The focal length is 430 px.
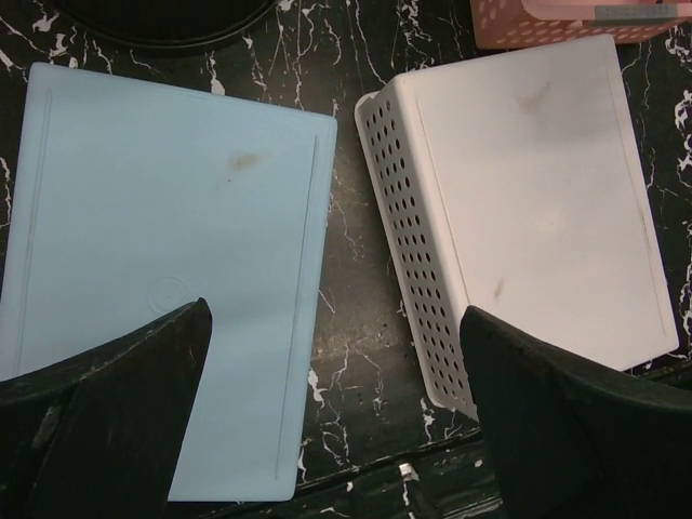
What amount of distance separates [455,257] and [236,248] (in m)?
0.15

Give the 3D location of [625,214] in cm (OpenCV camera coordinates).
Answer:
(23.0, -3.8, 33.5)

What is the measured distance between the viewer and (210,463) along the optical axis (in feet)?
0.89

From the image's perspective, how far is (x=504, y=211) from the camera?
31.3 cm

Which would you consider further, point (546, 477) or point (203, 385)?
point (203, 385)

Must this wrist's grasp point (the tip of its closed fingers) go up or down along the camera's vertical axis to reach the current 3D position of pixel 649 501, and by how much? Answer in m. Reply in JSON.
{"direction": "down", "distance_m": 0.017}

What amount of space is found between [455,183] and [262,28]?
213mm

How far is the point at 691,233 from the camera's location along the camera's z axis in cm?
45.2

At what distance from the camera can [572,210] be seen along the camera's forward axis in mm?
325

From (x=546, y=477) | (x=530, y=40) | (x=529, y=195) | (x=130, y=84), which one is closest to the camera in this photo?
(x=546, y=477)

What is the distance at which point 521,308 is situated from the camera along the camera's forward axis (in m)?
0.32

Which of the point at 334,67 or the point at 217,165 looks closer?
the point at 217,165

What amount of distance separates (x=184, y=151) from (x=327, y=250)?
5.87 inches

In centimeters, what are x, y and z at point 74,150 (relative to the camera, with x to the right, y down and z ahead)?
(-16.0, -6.7, 25.4)

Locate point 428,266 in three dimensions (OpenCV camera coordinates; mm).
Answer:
(69, 3, 326)

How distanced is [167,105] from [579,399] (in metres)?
0.27

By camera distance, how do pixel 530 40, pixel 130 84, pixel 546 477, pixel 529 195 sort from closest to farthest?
1. pixel 546 477
2. pixel 130 84
3. pixel 529 195
4. pixel 530 40

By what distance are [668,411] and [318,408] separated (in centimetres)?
34.0

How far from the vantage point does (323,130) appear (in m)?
0.29

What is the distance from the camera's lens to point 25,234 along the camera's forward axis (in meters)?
0.25

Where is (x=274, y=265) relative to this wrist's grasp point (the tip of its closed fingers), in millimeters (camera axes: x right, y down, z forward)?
(-40, -17, 130)

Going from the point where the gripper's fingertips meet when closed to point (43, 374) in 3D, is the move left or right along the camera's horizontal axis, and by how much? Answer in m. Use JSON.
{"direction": "left", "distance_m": 0.057}

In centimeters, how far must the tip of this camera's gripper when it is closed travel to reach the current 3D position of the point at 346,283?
22.7

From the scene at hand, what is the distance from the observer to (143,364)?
99mm

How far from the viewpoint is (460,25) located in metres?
0.39

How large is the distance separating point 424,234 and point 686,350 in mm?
360
